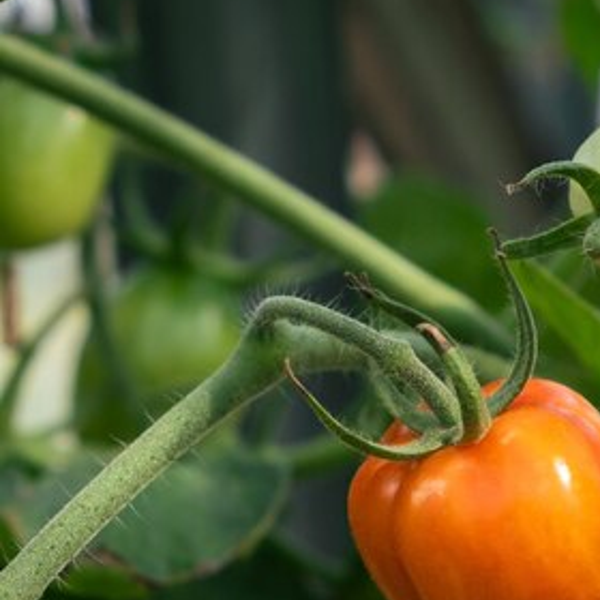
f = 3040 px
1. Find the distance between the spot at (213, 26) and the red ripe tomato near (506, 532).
18.3 inches
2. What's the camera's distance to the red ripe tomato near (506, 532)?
20.8 inches
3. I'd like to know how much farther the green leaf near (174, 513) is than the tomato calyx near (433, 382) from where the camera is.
7.0 inches
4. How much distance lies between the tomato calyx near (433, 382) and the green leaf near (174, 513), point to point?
7.4 inches
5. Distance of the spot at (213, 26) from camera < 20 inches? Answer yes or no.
no
